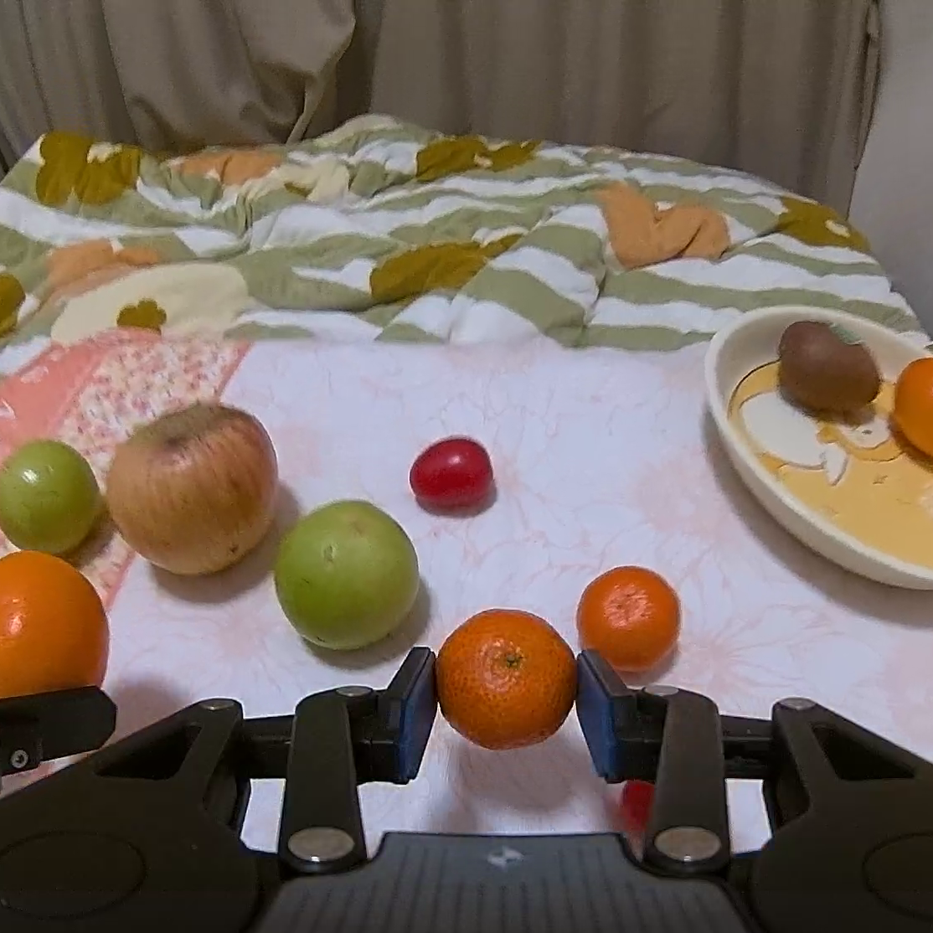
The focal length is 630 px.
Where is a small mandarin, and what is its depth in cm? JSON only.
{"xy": [507, 686], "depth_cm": 12.4}
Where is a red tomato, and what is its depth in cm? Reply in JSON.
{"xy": [452, 472], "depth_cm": 25.8}
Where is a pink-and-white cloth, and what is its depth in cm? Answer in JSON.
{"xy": [577, 436], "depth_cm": 30.1}
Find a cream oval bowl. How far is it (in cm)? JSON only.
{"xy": [869, 561], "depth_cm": 21.6}
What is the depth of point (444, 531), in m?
0.263
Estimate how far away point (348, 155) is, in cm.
101.3
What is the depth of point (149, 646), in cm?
22.2
